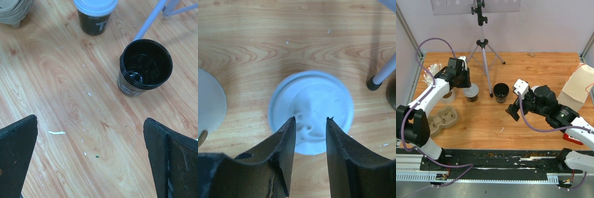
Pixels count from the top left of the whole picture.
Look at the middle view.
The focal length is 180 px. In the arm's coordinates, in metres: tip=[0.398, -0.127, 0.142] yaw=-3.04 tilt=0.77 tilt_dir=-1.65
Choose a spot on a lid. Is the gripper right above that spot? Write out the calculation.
Lid: at (312, 103)
Spot straight below the gripper: (306, 115)
Error right in the image ≈ 0.005 m
Error up in the image ≈ 0.012 m
Image right, in the arm's axes = (cos(yaw), sin(yaw)) = (cos(-3.04), sin(-3.04)) = (-0.995, -0.101)
Image up, in the arm's axes = (-sin(yaw), cos(yaw)) = (0.101, -0.995)
Move = error right × image right + error up × image up = 0.005 × (-0.995, -0.101) + 0.012 × (0.101, -0.995) = (-0.004, -0.012) m
New position = tip + move = (0.398, -0.127) + (-0.004, -0.012) = (0.394, -0.139) m
Length of the move = √((-0.004)² + (-0.012)²) = 0.013 m
Lined up (within 0.02 m)? 0.013 < 0.02, so yes
